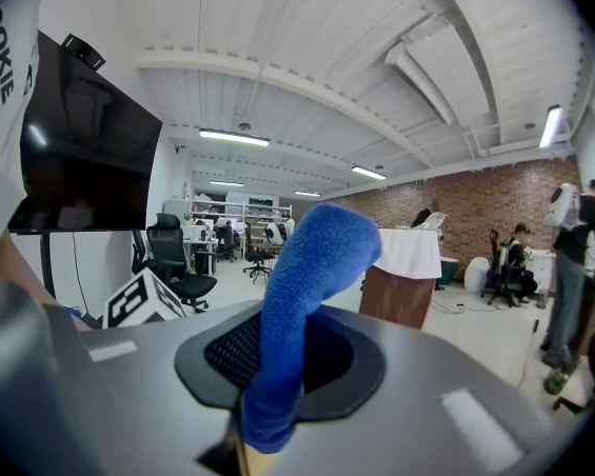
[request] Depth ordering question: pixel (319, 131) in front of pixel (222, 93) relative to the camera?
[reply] no
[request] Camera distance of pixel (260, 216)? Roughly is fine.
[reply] 4.5 meters
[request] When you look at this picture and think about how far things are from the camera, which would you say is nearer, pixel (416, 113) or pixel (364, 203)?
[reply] pixel (416, 113)
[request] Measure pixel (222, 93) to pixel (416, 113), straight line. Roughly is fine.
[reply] 2.8 meters
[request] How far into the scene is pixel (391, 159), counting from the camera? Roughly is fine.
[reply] 3.2 meters
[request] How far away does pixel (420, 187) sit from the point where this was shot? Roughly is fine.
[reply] 3.4 meters
